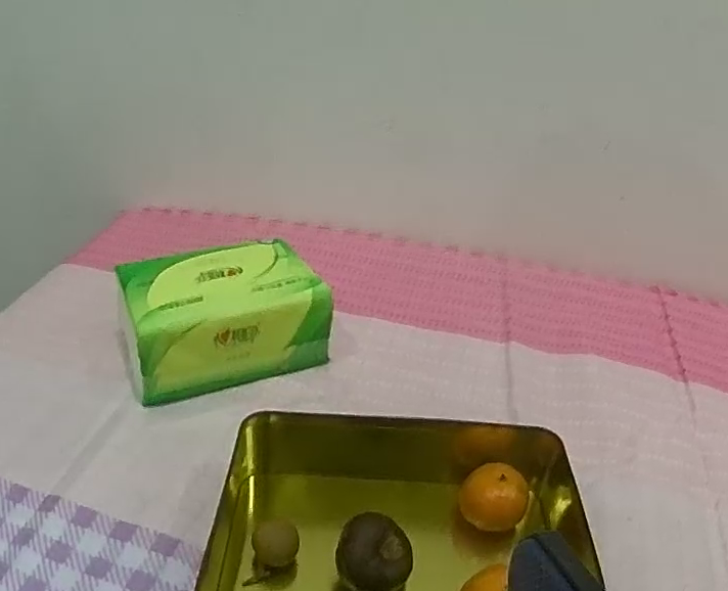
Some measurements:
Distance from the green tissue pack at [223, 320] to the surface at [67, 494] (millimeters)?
143
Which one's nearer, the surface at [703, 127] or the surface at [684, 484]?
surface at [684, 484]
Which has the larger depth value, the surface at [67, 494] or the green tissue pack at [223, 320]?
green tissue pack at [223, 320]
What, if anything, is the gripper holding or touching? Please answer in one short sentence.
A dark part that appears to be the gripper is beside an orange fruit, but contact cannot be confirmed from this view.
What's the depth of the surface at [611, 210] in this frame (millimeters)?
564
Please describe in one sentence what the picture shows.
A shiny gold-coloured metal tray containing orange and brown fruits rests on a pink, white and purple-checked cloth, with a green packet behind it and a dark object at the lower right.
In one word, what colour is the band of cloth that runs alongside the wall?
Pink
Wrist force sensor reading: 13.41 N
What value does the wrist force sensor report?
13.41 N
